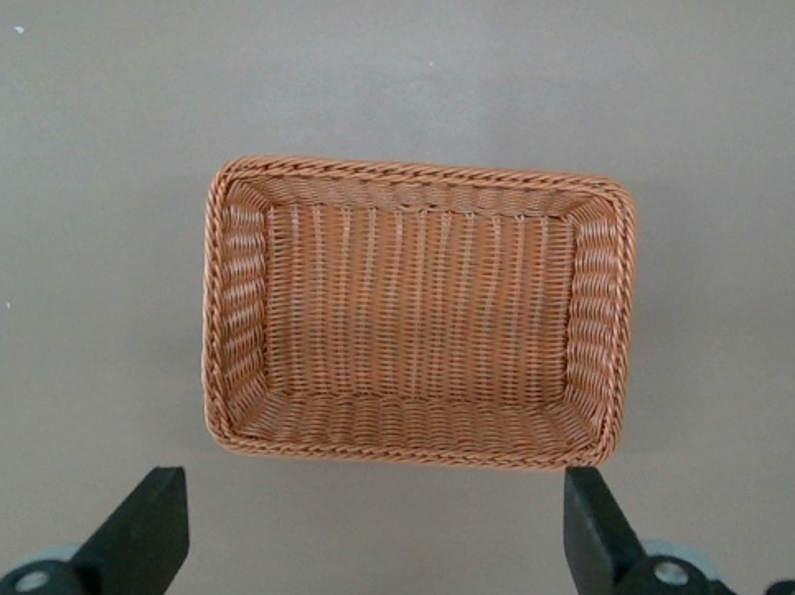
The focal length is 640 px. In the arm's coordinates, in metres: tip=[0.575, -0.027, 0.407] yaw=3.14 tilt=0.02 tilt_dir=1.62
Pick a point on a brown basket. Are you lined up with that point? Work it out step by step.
Brown basket: pixel (421, 313)
Spot straight below the gripper: (405, 261)
Error right in the picture ≈ 0.012 m
Error up in the picture ≈ -0.047 m
Picture right, in the arm's axes = (cos(yaw), sin(yaw)) = (cos(3.14), sin(3.14)) = (-1.000, 0.002)
Picture up, in the arm's axes = (-sin(yaw), cos(yaw)) = (-0.002, -1.000)
Move = error right * picture right + error up * picture up = 0.012 * (-1.000, 0.002) + (-0.047) * (-0.002, -1.000) = (-0.012, 0.047) m
New position = tip + move = (0.575, -0.027) + (-0.012, 0.047) = (0.563, 0.020) m
Distance to move = sqrt((-0.012)^2 + 0.047^2) = 0.049 m
Lined up (within 0.02 m)? 0.049 >= 0.02, so no
